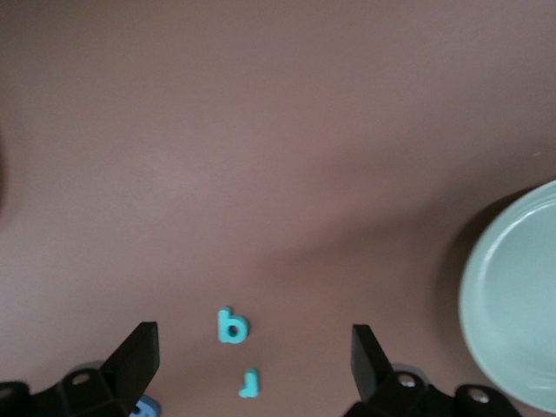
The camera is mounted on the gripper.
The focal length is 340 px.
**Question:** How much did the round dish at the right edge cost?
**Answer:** I can't tell its price from the photo.

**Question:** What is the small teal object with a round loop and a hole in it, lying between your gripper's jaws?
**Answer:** It is a toy letter shaped like a lowercase b.

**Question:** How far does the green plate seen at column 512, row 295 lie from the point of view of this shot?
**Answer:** Depth: 27.7 cm.

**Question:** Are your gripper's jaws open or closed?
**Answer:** They are open, with a gap between them.

